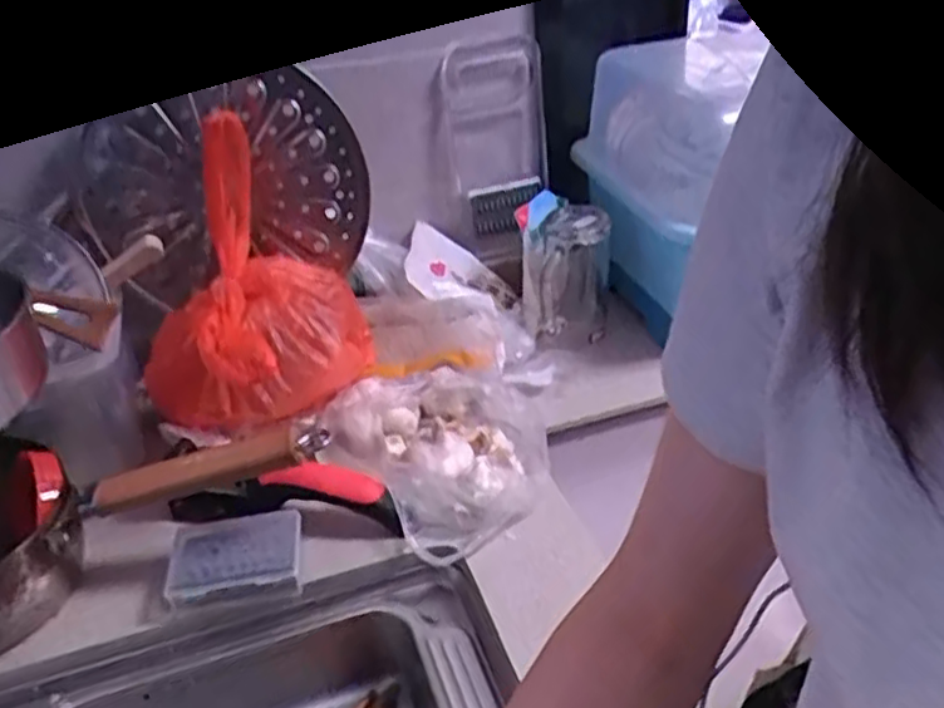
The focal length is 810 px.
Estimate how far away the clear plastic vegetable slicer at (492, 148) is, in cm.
87.8
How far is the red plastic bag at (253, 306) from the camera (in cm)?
69.0
